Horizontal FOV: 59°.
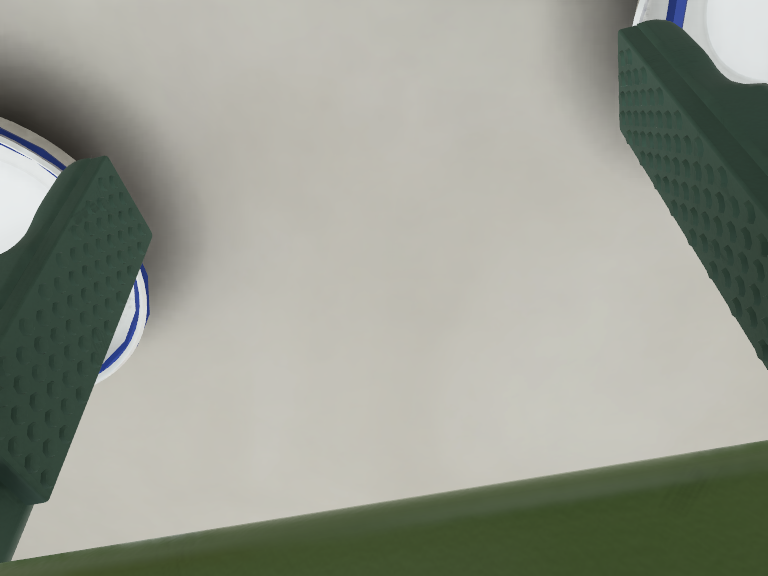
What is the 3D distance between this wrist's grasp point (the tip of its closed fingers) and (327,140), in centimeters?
25.2

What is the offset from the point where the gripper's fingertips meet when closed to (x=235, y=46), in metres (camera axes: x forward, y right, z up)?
(0.209, -0.072, 0.094)

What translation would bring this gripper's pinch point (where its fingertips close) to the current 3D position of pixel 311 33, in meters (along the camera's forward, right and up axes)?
(0.205, -0.033, 0.099)

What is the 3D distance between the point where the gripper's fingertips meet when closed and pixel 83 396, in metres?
0.073

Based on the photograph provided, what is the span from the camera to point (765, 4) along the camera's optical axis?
0.338 m

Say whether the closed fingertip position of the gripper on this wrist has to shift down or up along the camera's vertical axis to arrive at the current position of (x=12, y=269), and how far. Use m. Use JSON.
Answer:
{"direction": "down", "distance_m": 0.027}

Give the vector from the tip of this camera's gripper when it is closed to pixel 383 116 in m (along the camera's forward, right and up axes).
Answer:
(0.236, 0.004, 0.065)

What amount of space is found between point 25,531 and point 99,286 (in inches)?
24.86

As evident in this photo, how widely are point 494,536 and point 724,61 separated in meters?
0.379

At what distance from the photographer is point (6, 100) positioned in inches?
14.46

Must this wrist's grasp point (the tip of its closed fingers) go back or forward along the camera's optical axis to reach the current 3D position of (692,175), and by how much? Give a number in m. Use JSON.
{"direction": "back", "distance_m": 0.041}

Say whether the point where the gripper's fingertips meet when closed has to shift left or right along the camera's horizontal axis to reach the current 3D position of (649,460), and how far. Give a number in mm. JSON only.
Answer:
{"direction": "right", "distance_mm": 23}

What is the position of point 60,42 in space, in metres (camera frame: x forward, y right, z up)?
(0.348, -0.165, 0.125)

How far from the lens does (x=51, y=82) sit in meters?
0.361

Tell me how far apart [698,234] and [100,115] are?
348mm

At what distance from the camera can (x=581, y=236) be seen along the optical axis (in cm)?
43.6

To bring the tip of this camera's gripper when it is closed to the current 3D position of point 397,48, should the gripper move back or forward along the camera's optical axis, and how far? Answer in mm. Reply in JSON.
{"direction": "forward", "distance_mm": 212}

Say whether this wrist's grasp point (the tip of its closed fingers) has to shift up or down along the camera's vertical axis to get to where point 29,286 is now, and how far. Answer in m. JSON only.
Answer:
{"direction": "down", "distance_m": 0.030}

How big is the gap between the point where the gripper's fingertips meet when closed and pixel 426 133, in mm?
252

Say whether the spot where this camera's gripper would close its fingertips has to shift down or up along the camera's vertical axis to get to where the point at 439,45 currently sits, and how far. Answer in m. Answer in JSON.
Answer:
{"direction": "up", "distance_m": 0.095}
